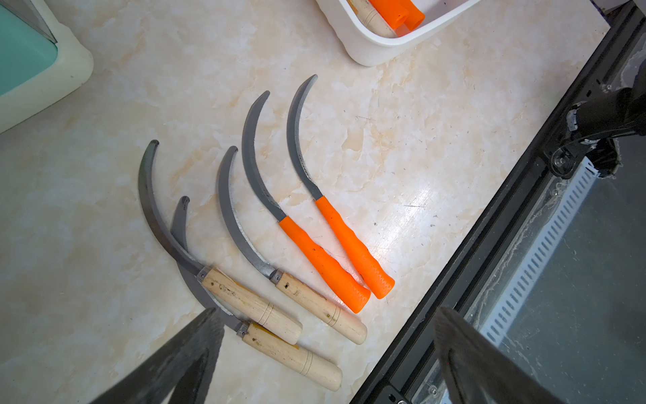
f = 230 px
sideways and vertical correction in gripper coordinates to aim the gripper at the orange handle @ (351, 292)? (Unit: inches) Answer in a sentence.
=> The in-plane displacement from the gripper axis to the orange handle @ (351, 292) amounts to 1.3 inches right and 5.6 inches down.
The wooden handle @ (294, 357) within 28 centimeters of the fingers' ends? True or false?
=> True.
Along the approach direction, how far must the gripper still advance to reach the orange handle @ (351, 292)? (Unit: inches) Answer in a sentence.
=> Only counting the approach direction, the orange handle @ (351, 292) is forward of the fingertip plane by 5.4 inches.
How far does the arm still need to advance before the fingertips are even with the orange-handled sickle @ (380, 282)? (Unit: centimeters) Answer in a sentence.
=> The approach-axis offset between the TCP and the orange-handled sickle @ (380, 282) is 14.7 centimeters.
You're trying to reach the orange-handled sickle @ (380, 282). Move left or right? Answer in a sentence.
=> The lateral correction needed for the orange-handled sickle @ (380, 282) is to the right.
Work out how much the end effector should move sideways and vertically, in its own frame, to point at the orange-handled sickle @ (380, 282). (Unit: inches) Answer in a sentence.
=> To center the orange-handled sickle @ (380, 282) on the tool axis, the gripper moves 2.8 inches right and 5.4 inches down.
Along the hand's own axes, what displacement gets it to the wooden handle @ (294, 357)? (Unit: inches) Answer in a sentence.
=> In gripper coordinates, the offset from the fingertips to the wooden handle @ (294, 357) is 1.4 inches left, 7.3 inches down and 3.5 inches forward.
